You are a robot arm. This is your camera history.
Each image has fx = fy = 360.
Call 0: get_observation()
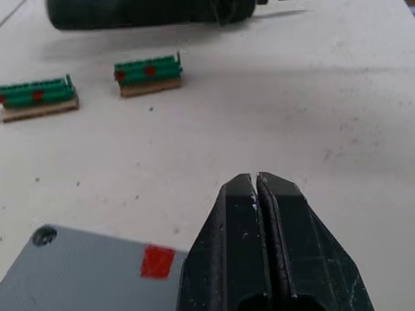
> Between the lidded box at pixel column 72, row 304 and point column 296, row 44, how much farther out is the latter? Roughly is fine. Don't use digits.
Twenty-one centimetres.
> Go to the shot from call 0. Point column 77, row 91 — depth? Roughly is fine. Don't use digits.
Twenty-seven centimetres.
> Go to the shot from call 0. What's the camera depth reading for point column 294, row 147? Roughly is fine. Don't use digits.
Twenty-two centimetres.
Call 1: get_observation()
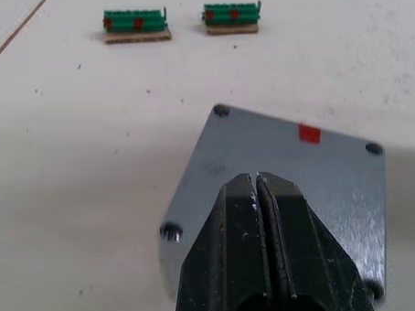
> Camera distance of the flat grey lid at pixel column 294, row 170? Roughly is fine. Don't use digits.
Fourteen centimetres.
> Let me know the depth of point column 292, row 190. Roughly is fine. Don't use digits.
Eight centimetres.
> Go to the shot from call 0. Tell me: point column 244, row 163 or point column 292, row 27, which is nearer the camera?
Point column 244, row 163.
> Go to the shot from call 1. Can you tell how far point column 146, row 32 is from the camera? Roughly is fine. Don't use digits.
Twenty-eight centimetres.
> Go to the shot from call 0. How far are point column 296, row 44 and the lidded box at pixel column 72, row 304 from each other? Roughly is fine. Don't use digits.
Twenty-seven centimetres.
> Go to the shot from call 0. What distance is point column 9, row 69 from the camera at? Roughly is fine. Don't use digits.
Thirty centimetres.
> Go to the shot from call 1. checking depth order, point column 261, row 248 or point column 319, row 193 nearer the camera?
Point column 261, row 248.
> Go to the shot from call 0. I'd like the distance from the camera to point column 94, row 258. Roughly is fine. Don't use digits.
Eleven centimetres.
